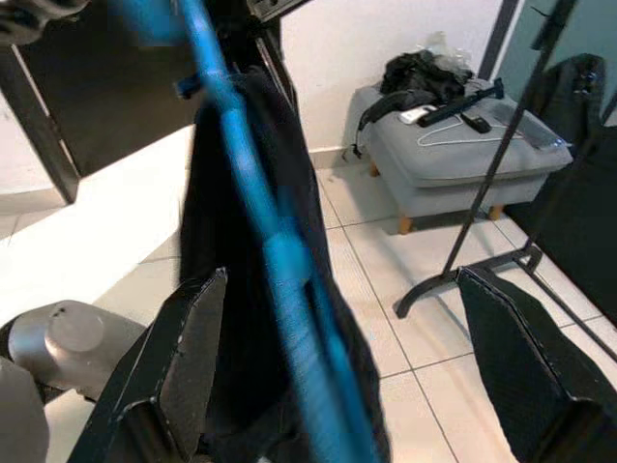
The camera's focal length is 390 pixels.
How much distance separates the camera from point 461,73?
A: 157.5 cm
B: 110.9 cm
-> B
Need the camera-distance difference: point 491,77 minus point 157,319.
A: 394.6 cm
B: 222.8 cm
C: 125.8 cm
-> C
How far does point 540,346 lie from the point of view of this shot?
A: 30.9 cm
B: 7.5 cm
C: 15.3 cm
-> B
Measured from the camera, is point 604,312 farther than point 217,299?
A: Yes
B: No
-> A
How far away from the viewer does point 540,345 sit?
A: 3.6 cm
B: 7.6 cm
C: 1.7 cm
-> B
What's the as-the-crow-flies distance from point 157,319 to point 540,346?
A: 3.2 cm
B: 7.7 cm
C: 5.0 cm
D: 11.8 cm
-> B
